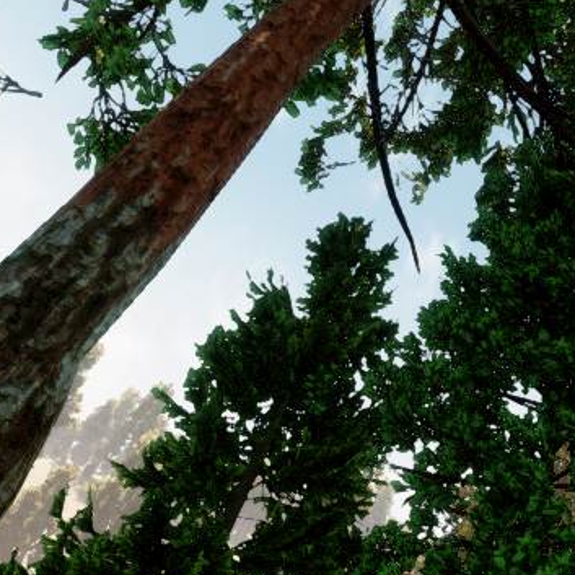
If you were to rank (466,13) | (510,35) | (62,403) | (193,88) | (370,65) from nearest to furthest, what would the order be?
(62,403), (193,88), (370,65), (466,13), (510,35)

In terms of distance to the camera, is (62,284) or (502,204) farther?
(502,204)

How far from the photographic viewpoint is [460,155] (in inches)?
813

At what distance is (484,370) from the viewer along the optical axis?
34.5ft

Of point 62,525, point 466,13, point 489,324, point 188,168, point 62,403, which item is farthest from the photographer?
point 466,13

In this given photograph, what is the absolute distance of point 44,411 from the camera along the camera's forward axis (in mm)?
4645

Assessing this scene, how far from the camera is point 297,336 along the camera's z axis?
1191 centimetres

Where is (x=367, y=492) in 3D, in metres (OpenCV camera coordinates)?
(1.65, 4.21, 10.21)

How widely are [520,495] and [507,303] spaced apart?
553 centimetres

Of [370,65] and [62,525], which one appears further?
[370,65]

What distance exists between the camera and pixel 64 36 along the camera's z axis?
16581mm

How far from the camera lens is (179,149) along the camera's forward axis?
666cm

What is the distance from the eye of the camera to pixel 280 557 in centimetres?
959

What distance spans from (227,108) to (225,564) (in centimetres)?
664

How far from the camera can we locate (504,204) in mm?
16895

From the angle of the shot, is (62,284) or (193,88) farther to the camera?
(193,88)

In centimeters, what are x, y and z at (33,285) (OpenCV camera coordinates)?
(-215, 2, 498)

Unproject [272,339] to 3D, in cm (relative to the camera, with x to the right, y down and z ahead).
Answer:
(-24, 114, 1124)

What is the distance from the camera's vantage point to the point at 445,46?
82.8ft

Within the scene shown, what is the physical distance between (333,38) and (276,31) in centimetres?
218

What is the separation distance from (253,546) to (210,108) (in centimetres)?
787

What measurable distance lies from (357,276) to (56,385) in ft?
35.5

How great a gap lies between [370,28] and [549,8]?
9.32 metres
